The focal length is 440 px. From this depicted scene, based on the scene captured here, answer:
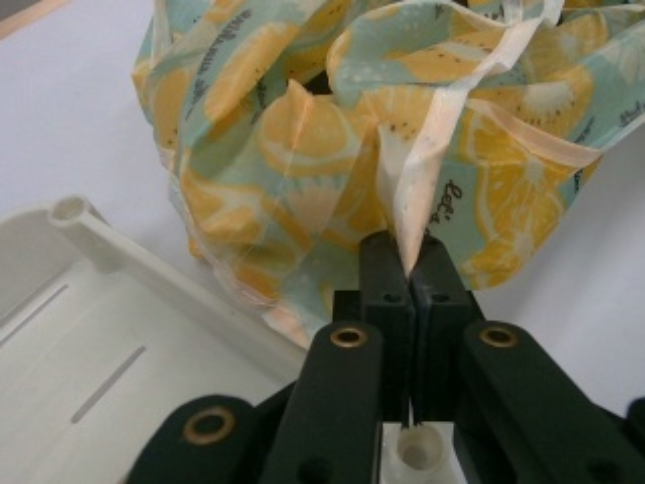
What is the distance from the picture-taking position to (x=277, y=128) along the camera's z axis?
0.350ft

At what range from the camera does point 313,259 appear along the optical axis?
12.5 cm

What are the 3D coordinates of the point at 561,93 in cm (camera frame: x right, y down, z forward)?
(6.7, -4.1, 11.7)

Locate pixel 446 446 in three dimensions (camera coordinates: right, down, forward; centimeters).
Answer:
(3.3, 5.5, 11.5)

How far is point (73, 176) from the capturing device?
252mm

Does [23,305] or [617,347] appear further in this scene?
[23,305]

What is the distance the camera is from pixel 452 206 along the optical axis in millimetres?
114

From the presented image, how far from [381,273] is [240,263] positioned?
48 millimetres

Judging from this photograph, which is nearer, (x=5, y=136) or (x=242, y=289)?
(x=242, y=289)

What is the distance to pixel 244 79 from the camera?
117 millimetres

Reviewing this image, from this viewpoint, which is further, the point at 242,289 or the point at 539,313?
the point at 539,313

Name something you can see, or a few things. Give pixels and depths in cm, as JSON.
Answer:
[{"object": "bag", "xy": [329, 132], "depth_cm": 10.0}]

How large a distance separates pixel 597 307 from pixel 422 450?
0.101 metres

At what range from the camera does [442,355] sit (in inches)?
3.12

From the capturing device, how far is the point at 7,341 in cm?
19.4

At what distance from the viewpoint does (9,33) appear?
0.393 meters

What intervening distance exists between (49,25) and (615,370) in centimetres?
43.8

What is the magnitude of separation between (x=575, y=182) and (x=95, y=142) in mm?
254
